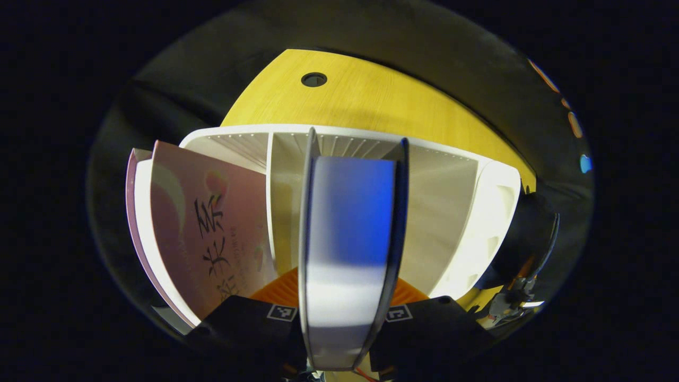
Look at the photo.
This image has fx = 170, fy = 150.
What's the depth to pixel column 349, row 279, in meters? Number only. 0.061
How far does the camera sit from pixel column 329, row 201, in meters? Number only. 0.062
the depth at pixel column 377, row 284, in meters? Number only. 0.061
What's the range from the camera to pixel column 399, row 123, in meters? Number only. 0.279
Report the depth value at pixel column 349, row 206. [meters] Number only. 0.062
